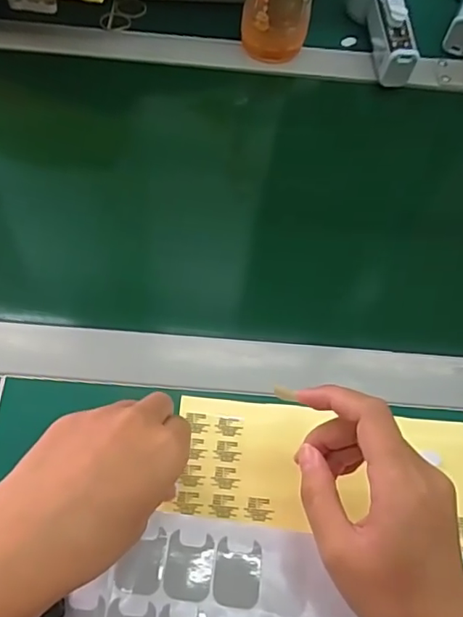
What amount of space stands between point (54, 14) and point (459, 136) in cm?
57.7

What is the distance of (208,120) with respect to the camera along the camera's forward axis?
1.12 meters

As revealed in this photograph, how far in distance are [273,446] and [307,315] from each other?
2.373ft

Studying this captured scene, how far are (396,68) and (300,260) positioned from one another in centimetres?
55.4

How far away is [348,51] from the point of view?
561 mm

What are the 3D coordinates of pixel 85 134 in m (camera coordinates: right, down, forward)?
(-0.304, -0.360, 1.109)

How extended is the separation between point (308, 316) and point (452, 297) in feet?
0.97

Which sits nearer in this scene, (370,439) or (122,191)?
(370,439)

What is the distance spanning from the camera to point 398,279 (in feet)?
2.98

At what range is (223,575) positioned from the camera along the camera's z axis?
29.0 cm

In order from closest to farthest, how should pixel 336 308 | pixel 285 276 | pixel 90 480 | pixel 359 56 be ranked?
pixel 90 480 < pixel 359 56 < pixel 336 308 < pixel 285 276

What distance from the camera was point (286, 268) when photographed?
1.10 metres

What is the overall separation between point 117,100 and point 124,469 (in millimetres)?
985

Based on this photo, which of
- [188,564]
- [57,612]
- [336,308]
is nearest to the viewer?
[57,612]

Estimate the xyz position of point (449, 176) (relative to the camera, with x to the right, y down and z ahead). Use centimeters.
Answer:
(32.7, -19.8, 83.4)

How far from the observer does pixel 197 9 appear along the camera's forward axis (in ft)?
1.92

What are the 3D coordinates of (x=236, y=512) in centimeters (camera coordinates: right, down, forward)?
(0.3, 12.6, 32.9)

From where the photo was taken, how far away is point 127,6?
58.2cm

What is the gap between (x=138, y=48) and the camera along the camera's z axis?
56.8 centimetres

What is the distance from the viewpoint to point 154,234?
4.142 feet

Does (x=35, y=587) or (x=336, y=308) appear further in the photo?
(x=336, y=308)

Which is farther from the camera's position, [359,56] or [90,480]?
[359,56]

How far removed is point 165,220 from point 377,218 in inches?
20.41
